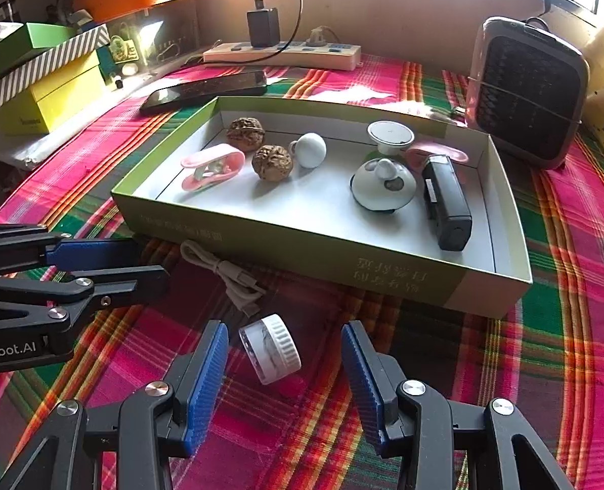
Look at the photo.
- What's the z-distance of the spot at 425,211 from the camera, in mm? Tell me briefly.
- From the viewpoint of this photo, the spot at 425,211 is 197 millimeters away.
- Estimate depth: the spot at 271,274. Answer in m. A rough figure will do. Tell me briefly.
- The distance between the lens and the spot at 271,274 is 0.17 meters.
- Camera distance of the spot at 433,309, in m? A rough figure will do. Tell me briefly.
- The camera is separated from the spot at 433,309 by 0.15 meters.
